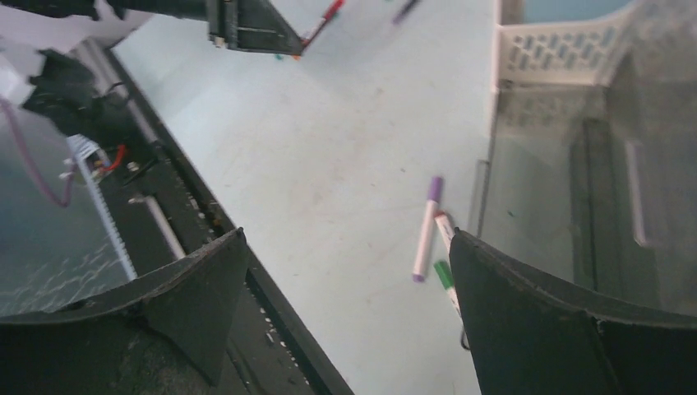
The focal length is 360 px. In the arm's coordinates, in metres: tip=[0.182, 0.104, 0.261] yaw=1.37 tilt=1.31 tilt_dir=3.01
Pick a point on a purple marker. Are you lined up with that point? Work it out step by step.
Purple marker: pixel (436, 181)
Where the gripper would land if it went straight down: (411, 306)
Offset right in the picture: about 0.039 m
Offset up in the picture: about 0.138 m
Picture right, in the arm's axes = (cos(yaw), sin(yaw)) = (cos(1.37), sin(1.37)) = (0.199, 0.980)
Picture up, in the arm's axes = (-sin(yaw), cos(yaw)) = (-0.980, 0.199)
Move = offset right * picture right + offset up * picture up = 0.039 * (0.199, 0.980) + 0.138 * (-0.980, 0.199) = (-0.127, 0.066) m
Target = tip + move = (0.182, 0.104) + (-0.127, 0.066) = (0.055, 0.170) m
Distance to move = sqrt((-0.127)^2 + 0.066^2) = 0.143 m
Lined up (within 0.02 m)? 0.143 >= 0.02, so no
